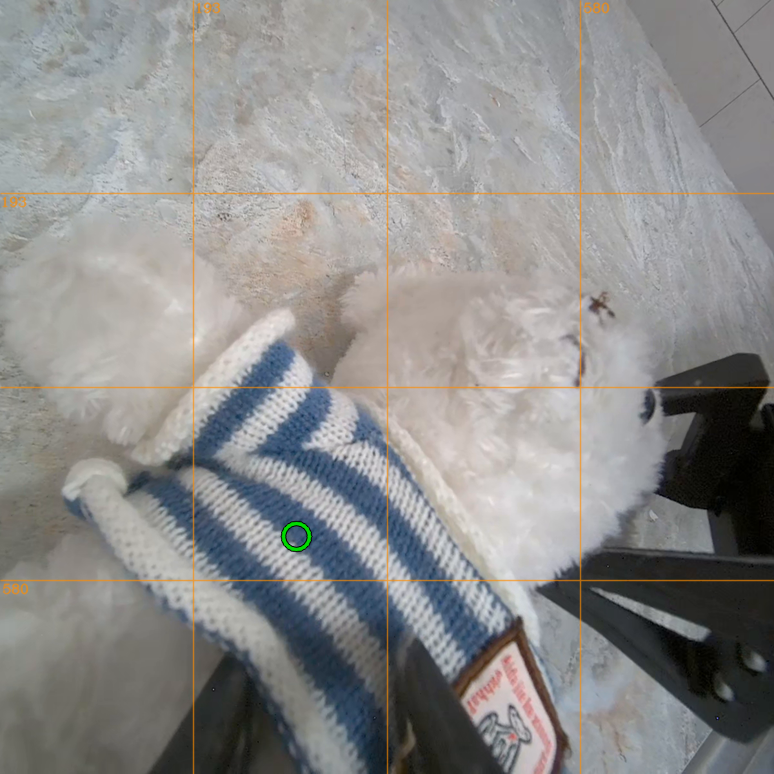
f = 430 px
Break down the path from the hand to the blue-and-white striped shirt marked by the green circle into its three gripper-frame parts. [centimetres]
The fingertips need to go 1 centimeter to the left, 2 centimeters up and 1 centimeter forward.
